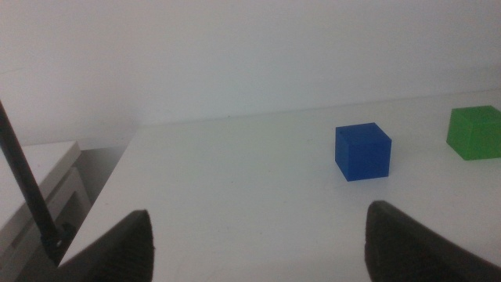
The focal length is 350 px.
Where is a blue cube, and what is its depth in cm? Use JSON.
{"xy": [362, 152], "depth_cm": 42.0}
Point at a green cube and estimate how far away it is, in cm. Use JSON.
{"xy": [474, 132], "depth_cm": 43.8}
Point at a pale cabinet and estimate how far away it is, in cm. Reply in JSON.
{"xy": [56, 166], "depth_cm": 55.6}
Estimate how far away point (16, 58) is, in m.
0.595
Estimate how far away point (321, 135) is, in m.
0.554
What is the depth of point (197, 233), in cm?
38.4
